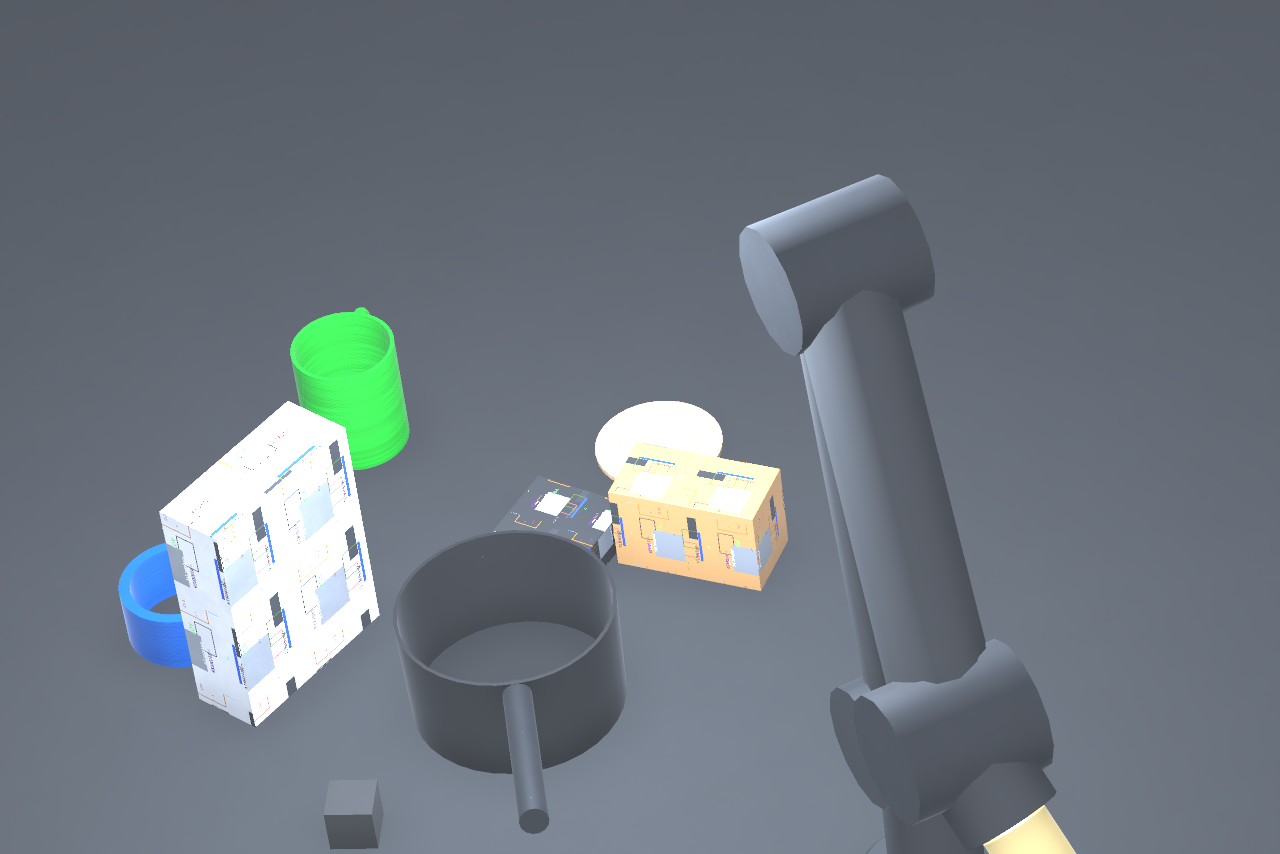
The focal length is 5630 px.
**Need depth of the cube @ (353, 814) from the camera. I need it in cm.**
~417 centimetres

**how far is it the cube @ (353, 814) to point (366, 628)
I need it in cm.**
~24 centimetres

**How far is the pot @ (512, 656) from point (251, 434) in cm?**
~27 centimetres

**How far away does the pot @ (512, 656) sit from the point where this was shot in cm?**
~433 centimetres

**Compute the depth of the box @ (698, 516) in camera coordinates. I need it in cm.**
~433 centimetres

